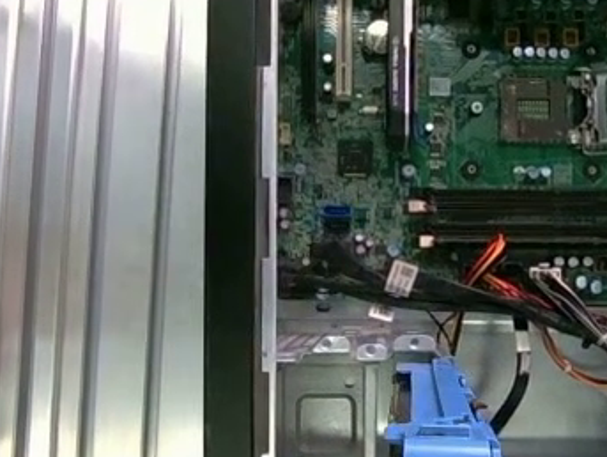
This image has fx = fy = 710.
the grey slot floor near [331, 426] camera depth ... 43.2 cm.
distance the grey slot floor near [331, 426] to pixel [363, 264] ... 12.3 cm.
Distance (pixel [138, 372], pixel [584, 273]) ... 28.2 cm.
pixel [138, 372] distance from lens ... 45.0 cm.
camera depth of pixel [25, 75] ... 47.4 cm.
